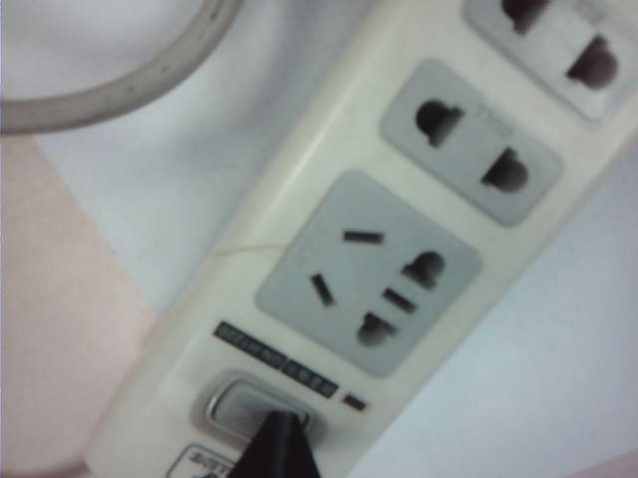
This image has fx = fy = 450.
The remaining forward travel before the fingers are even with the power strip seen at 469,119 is 17 millimeters.
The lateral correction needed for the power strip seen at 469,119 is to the right.
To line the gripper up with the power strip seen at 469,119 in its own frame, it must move 59 millimeters up.
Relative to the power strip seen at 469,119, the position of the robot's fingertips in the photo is lower.
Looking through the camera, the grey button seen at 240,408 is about 98 millimeters away.
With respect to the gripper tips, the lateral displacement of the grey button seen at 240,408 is 10 millimeters to the left.
